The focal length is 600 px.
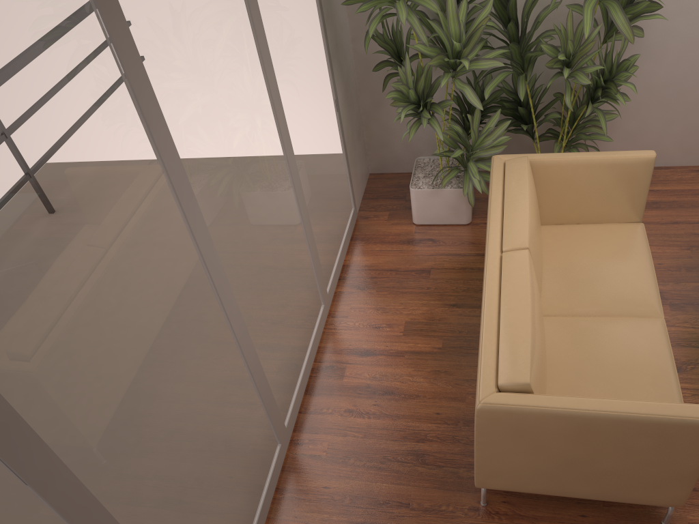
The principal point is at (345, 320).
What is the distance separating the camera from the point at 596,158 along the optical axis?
329 cm

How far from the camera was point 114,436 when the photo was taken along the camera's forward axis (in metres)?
1.75

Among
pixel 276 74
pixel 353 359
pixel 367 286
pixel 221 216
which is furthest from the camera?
pixel 367 286

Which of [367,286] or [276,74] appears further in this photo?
[367,286]

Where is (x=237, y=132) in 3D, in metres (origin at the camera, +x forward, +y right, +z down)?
(2.48, -0.44, -0.77)

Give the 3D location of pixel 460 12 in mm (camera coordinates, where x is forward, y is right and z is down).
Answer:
(3297, 632, -1685)

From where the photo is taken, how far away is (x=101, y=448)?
169 cm

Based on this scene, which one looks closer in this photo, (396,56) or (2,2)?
(2,2)

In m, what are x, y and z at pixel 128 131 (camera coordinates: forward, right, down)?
(1.76, -0.63, -0.55)

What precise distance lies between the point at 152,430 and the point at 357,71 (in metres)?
3.34

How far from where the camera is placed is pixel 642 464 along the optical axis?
2341 millimetres

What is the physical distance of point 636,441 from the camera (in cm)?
224

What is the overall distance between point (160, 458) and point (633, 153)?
2.85m

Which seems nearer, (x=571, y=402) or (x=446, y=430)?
(x=571, y=402)

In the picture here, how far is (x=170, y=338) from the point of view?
2.03 meters

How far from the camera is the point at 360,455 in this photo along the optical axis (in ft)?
10.3

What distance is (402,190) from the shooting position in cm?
475

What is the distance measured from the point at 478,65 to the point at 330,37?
0.99 m

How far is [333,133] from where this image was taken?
12.7ft

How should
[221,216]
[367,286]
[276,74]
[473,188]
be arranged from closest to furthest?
[221,216] < [276,74] < [367,286] < [473,188]

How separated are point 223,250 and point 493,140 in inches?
84.4

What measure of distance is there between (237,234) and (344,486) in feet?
4.49

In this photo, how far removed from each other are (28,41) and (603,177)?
2.91 metres
